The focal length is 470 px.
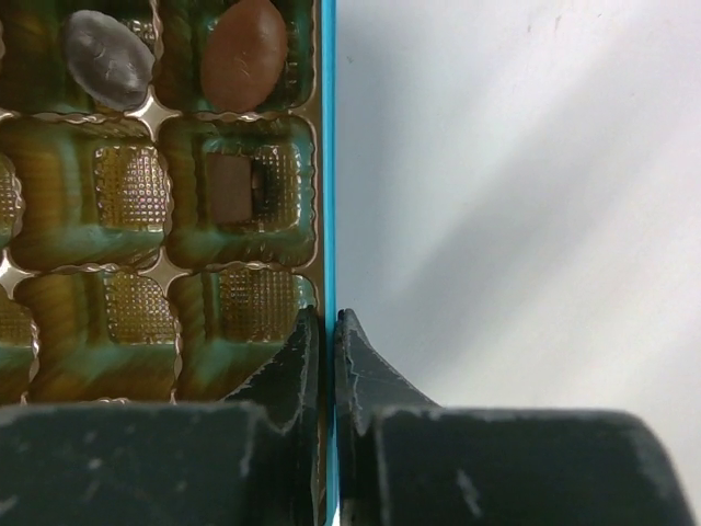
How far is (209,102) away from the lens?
16.1 cm

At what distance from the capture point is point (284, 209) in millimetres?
179

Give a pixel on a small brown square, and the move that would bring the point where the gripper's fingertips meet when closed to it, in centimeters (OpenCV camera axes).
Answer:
(228, 189), offset (-3.8, -4.5, 2.5)

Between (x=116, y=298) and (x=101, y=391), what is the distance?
0.035 metres

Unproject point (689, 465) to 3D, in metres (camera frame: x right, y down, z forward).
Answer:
(0.156, 0.093, 0.221)

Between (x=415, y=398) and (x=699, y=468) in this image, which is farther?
(x=699, y=468)

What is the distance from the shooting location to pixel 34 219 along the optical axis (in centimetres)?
16.3

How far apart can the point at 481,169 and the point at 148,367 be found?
150mm

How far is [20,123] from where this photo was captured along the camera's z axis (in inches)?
6.04

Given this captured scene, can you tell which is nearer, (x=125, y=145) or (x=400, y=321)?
(x=125, y=145)

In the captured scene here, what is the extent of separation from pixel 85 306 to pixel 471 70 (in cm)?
17.2

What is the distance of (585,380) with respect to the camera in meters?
0.208

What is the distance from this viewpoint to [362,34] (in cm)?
17.3

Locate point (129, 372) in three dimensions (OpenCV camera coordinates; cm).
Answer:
(-8.4, 4.2, 17.7)

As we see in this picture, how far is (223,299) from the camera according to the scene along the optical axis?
0.183 meters

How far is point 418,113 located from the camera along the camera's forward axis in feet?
0.592

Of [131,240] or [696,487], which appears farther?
[696,487]

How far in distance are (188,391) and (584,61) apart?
0.196 m
